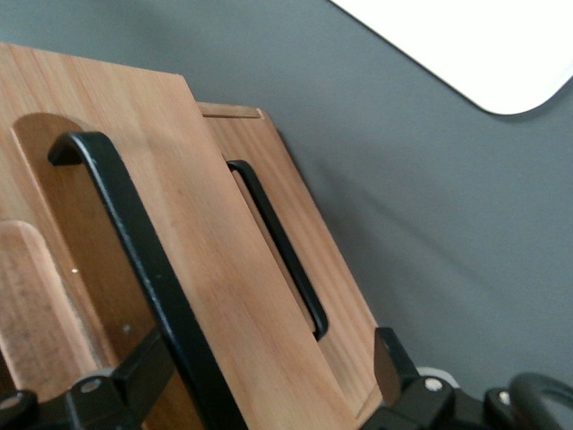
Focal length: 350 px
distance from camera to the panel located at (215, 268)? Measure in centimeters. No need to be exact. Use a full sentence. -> Measured from the camera, the panel located at (215, 268) is 19cm away.
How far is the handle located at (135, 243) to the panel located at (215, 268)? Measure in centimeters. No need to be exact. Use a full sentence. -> As the crow flies, the handle located at (135, 243) to the panel located at (215, 268) is 7cm.
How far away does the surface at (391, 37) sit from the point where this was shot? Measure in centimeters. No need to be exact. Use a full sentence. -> In camera coordinates, the surface at (391, 37) has a depth of 32cm.
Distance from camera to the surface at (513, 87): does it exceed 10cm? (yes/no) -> Yes.
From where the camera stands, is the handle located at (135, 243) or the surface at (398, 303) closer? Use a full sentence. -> In this photo, of the handle located at (135, 243) and the surface at (398, 303), the one closer to the camera is the handle located at (135, 243).
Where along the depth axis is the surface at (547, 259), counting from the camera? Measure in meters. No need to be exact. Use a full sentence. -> The distance from the camera to the surface at (547, 259) is 0.29m.
